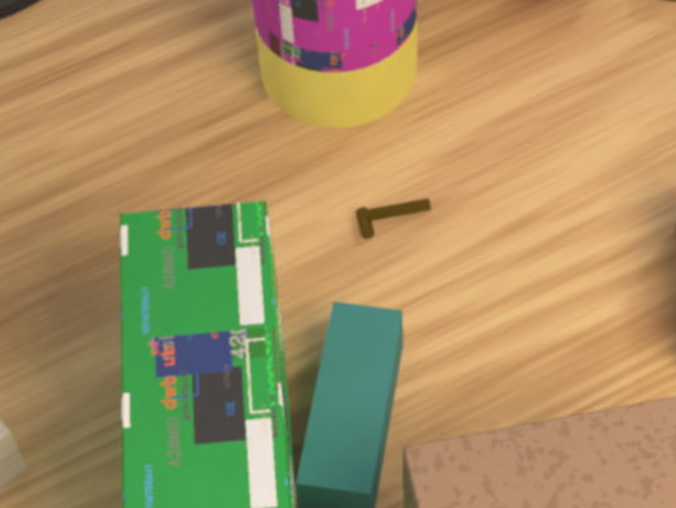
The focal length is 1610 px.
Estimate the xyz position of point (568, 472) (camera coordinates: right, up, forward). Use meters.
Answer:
(0.079, -0.075, 0.552)

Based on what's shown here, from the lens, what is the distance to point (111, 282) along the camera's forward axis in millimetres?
714

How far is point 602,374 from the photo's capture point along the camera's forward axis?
679 mm

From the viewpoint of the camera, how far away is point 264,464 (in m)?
0.553

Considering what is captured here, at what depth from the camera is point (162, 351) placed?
0.580m

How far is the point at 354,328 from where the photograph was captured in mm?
661

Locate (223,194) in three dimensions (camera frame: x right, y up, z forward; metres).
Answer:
(-0.053, 0.028, 0.739)

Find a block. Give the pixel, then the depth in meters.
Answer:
(351, 414), 0.639 meters

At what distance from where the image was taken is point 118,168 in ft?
2.458

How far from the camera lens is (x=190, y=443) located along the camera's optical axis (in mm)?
559

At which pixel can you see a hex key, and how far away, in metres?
(387, 212), 0.723 metres

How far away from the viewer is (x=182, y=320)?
1.925ft
